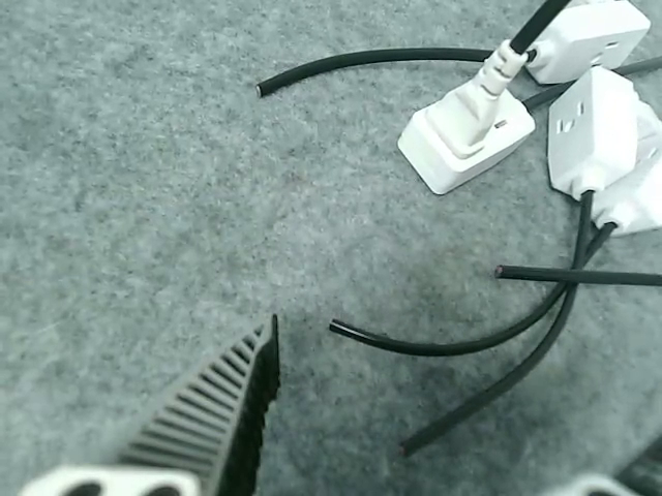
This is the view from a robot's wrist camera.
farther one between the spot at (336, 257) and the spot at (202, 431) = spot at (336, 257)
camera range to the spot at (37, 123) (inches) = 6
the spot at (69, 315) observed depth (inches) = 5
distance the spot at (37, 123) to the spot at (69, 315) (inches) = 3
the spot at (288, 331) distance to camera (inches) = 6
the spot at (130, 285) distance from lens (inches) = 6
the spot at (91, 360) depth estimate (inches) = 5
